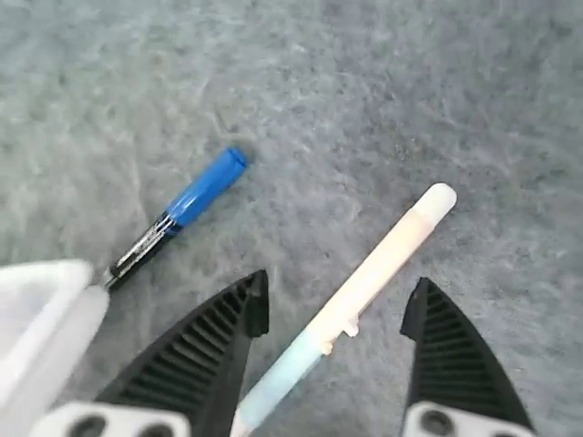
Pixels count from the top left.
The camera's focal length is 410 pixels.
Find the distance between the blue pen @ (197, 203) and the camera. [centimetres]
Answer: Looks like 18.4 cm.
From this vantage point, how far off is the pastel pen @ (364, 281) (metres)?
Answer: Close to 0.171 m.
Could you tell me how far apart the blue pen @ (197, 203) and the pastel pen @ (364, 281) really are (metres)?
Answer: 0.081 m
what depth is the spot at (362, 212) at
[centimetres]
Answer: 17.4 cm, roughly.
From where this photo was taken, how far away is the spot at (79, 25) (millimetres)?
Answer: Maybe 208 mm.
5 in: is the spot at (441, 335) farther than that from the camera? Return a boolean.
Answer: False
